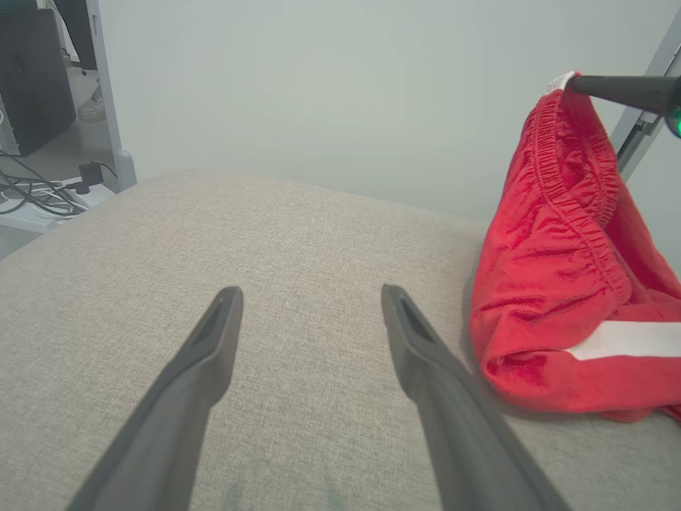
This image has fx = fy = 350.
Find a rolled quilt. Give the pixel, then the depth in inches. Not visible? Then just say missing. missing
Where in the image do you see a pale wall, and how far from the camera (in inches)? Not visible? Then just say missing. (362, 92), 25.8 inches
